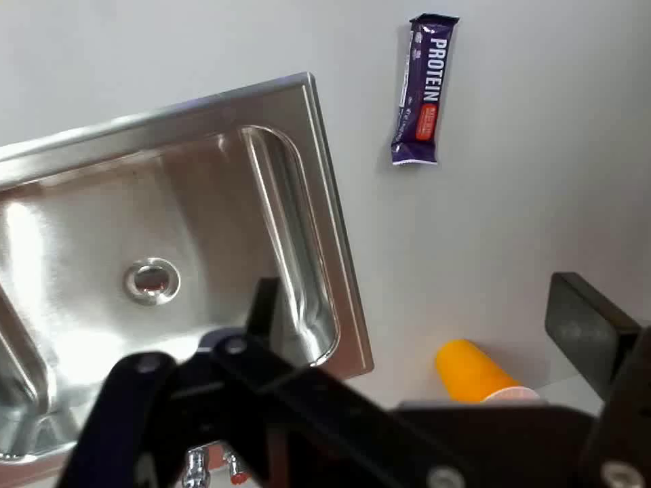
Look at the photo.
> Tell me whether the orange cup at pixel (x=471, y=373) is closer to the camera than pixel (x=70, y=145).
no
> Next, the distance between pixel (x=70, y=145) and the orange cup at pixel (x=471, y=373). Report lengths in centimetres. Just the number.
49.7
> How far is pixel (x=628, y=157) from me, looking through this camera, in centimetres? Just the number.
59.5
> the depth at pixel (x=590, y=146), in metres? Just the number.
0.576
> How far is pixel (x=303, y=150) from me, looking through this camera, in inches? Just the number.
19.5
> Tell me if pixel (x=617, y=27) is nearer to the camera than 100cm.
yes
